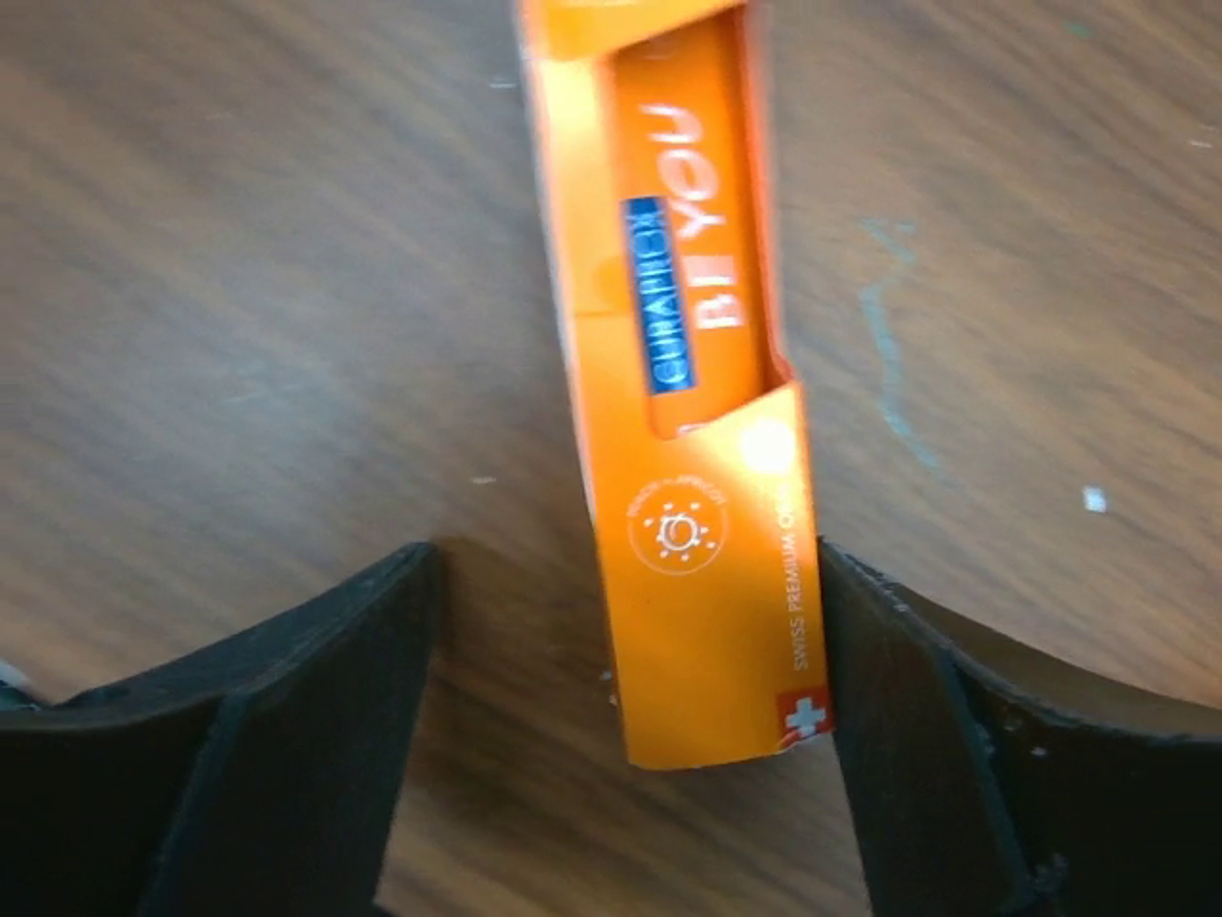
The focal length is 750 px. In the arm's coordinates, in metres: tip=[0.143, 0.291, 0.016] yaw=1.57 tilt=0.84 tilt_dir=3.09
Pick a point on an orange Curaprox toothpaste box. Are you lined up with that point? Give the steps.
Orange Curaprox toothpaste box: at (646, 90)
Going straight down, the gripper lands at: (619, 560)
Offset right in the picture ≈ 0.004 m
Offset up in the picture ≈ 0.081 m
Picture right, in the arm's axes = (cos(yaw), sin(yaw)) = (cos(1.57), sin(1.57)) = (0.001, 1.000)
Picture up, in the arm's axes = (-sin(yaw), cos(yaw)) = (-1.000, 0.001)
Move = offset right · picture right + offset up · picture up = 0.004 · (0.001, 1.000) + 0.081 · (-1.000, 0.001) = (-0.081, 0.004) m
New position = tip + move = (0.143, 0.291) + (-0.081, 0.004) = (0.062, 0.295) m
Distance to move = √((-0.081)² + 0.004²) = 0.081 m
Lined up (within 0.02 m)? 0.081 ≥ 0.02, so no
